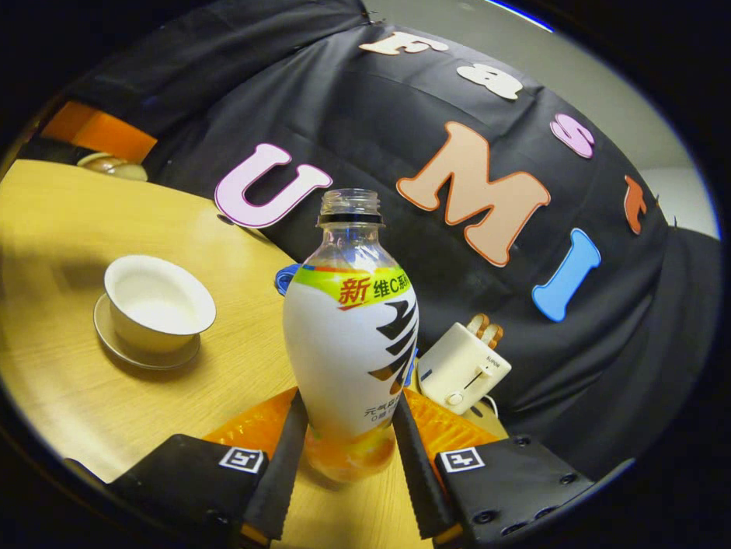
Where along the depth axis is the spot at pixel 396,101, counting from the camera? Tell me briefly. About 60.3 cm from the camera.
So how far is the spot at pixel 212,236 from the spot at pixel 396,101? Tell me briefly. Straight line: 70.3 cm.
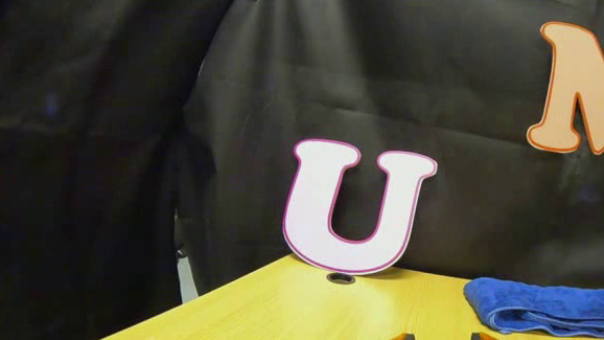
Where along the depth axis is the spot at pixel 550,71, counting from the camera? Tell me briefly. About 50.0 cm from the camera.
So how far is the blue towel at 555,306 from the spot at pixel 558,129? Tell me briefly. Straight line: 38.1 cm.
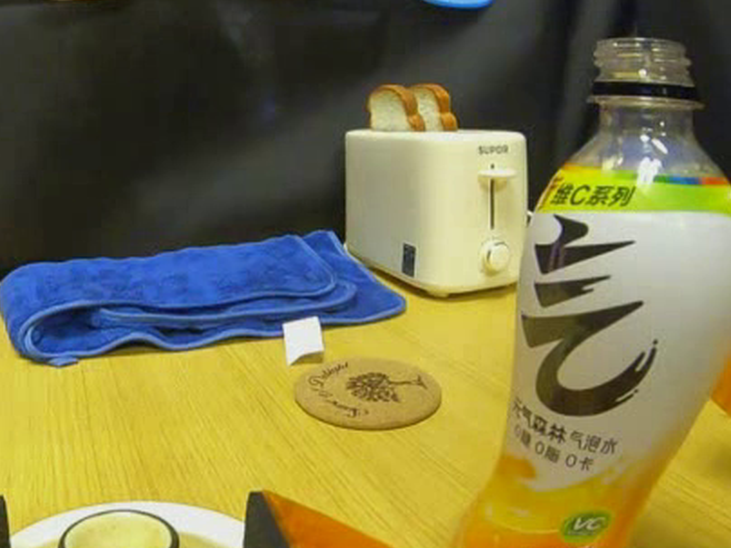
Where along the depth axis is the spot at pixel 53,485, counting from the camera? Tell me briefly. About 22.2 cm from the camera.
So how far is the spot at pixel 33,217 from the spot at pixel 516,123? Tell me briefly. Straight line: 59.0 cm.
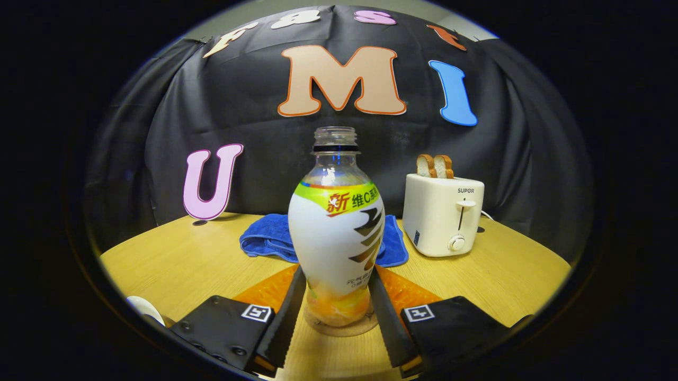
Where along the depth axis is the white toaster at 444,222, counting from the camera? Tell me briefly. About 25.6 cm from the camera.
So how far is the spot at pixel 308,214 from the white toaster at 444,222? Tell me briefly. Straight line: 26.7 cm.
